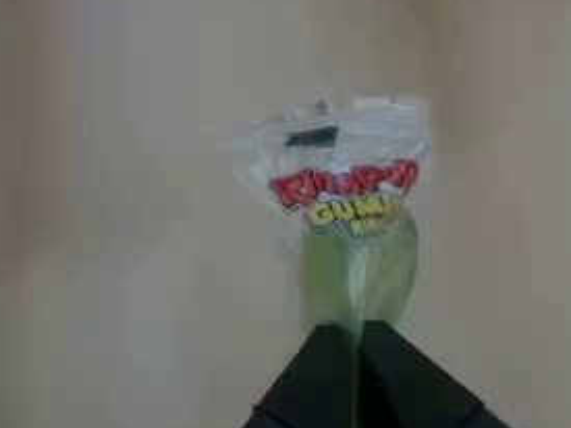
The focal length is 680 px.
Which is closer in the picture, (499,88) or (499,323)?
(499,323)

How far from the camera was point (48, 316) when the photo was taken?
0.17m

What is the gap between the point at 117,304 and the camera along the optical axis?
0.17 meters

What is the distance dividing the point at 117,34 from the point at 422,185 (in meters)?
0.10

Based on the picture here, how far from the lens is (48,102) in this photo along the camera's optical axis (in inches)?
7.41

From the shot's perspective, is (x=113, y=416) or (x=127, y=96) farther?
(x=127, y=96)

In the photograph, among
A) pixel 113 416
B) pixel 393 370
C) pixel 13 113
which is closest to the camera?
pixel 393 370

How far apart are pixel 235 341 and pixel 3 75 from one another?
0.329ft

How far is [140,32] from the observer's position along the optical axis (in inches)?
7.73

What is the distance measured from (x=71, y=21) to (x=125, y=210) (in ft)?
0.20

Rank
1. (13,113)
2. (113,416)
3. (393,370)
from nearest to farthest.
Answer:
(393,370)
(113,416)
(13,113)

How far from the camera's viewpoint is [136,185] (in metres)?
0.18

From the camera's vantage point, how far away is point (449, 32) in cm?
20.1

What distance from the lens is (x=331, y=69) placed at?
7.71 inches

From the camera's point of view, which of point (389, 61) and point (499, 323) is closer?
point (499, 323)

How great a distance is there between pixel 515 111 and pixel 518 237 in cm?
3.8

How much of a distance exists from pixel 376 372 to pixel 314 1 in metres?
0.14

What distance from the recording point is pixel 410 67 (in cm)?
19.7

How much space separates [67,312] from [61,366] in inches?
0.54

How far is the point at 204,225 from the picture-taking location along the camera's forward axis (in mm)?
179

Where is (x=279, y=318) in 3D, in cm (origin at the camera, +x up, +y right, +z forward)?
(-2.7, -0.2, 17.3)

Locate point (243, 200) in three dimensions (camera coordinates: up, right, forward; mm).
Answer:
(3, -11, 182)

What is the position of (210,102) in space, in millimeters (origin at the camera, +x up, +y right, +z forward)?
(31, -21, 191)
